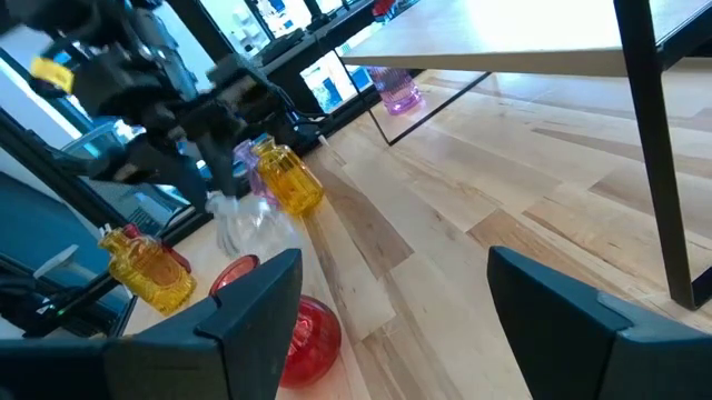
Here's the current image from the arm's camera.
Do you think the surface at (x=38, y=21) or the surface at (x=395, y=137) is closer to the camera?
surface at (x=38, y=21)
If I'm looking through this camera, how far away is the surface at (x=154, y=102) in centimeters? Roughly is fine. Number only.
31
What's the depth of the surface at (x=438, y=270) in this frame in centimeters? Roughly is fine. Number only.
30
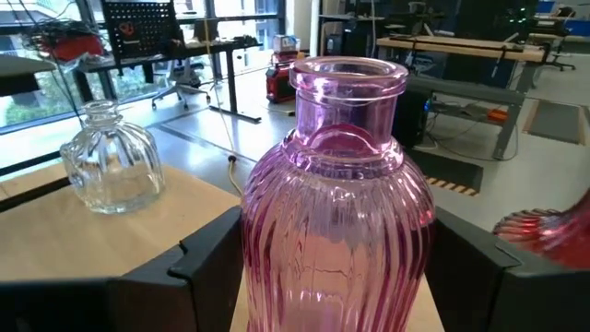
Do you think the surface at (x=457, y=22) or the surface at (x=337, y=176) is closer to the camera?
surface at (x=337, y=176)
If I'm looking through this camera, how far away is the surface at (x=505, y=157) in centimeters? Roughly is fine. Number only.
248
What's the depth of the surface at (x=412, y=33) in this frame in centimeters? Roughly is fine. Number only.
280
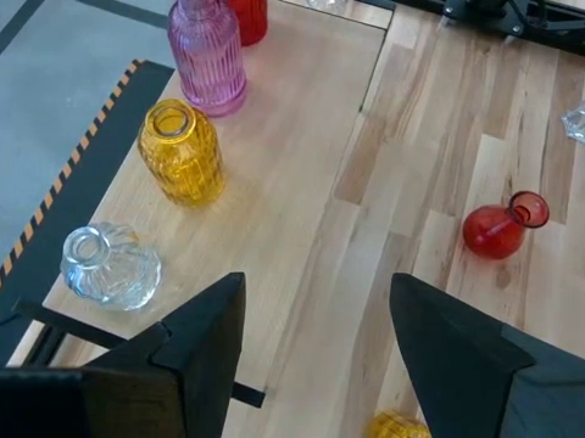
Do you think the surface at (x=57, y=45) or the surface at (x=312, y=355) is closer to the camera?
surface at (x=312, y=355)
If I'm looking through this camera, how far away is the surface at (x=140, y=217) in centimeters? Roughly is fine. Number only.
35
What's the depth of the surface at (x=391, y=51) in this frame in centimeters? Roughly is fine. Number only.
63
